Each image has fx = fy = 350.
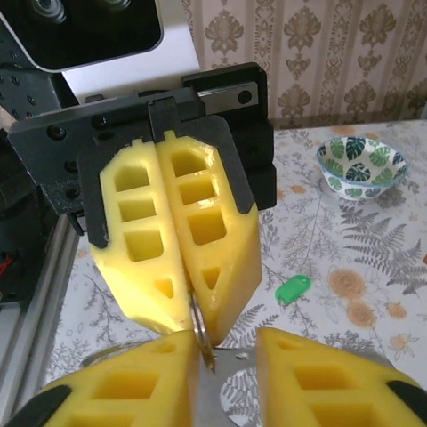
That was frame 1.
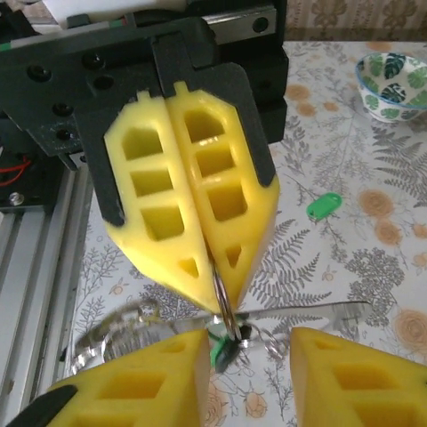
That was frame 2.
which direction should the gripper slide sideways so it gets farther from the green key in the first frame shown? left
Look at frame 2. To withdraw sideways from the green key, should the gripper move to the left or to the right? left
